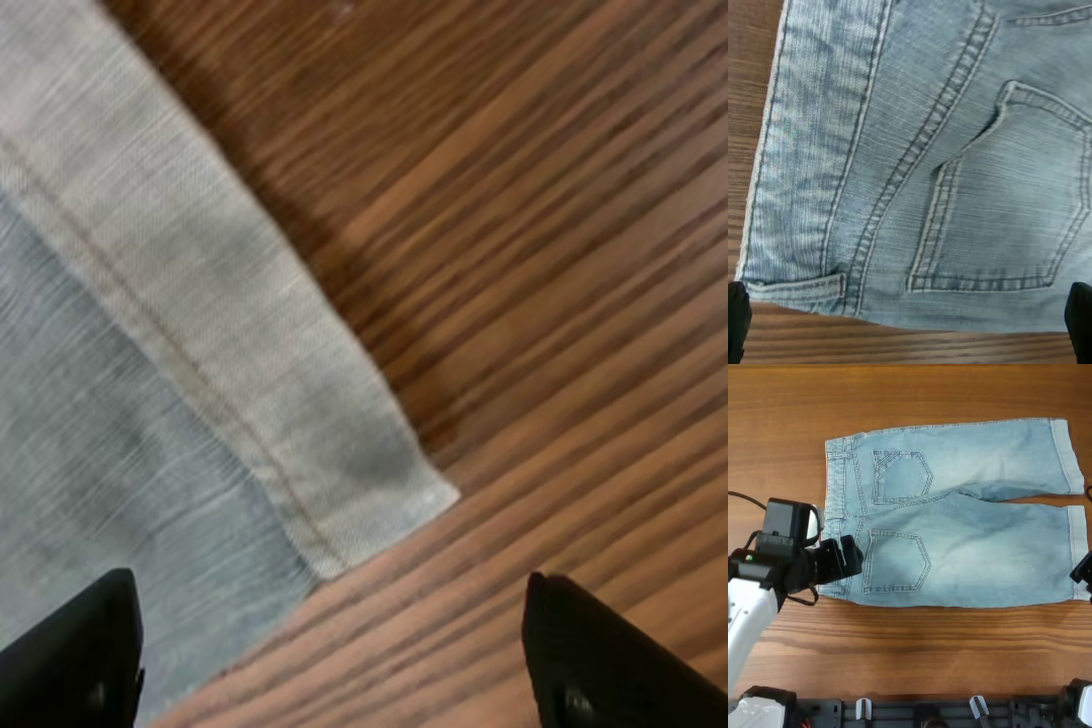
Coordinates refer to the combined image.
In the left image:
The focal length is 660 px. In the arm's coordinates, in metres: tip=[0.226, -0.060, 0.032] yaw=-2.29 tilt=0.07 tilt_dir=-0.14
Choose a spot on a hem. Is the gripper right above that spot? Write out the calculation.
Hem: at (154, 285)
Going straight down, the gripper lands at: (355, 471)
Error right in the picture ≈ -0.039 m
Error up in the picture ≈ 0.035 m
Picture right, in the arm's axes = (cos(yaw), sin(yaw)) = (cos(-2.29), sin(-2.29)) = (-0.659, -0.752)
Picture up, in the arm's axes = (-sin(yaw), cos(yaw)) = (0.752, -0.659)
Move = error right × picture right + error up × picture up = -0.039 × (-0.659, -0.752) + 0.035 × (0.752, -0.659) = (0.052, 0.006) m
Goal = tip + move = (0.226, -0.060) + (0.052, 0.006) = (0.278, -0.054) m
Distance to move = √(0.052² + 0.006²) = 0.052 m
Lined up (within 0.02 m)? 0.052 ≥ 0.02, so no
